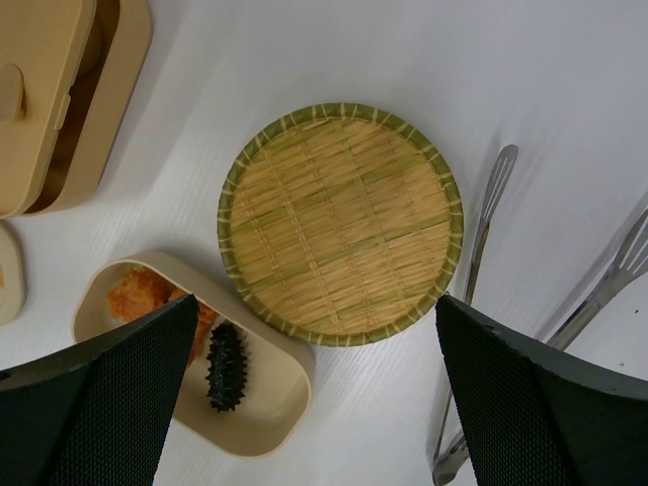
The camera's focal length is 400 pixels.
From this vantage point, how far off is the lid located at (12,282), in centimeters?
33.3 centimeters
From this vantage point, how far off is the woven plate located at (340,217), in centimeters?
29.9 centimeters
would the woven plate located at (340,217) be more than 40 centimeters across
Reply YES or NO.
NO
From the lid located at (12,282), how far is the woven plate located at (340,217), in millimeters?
284 millimeters
